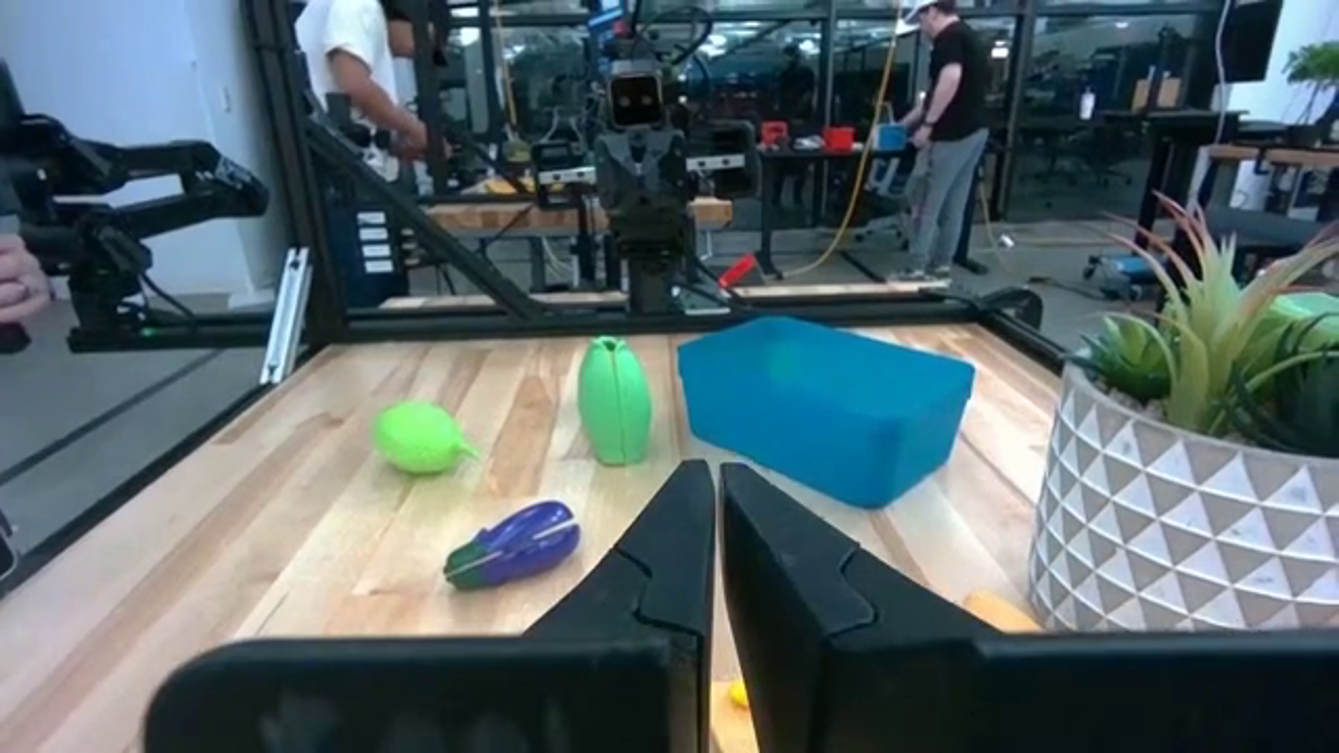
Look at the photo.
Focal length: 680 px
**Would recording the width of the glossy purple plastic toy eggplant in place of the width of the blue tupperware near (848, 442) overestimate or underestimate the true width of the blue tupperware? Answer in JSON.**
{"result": "underestimate"}

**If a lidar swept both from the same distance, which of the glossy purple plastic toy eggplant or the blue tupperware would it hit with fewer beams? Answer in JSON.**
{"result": "the glossy purple plastic toy eggplant"}

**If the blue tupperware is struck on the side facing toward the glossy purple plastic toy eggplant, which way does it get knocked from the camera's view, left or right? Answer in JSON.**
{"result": "right"}

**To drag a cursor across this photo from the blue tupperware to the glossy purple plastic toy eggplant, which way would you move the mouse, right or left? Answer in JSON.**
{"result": "left"}

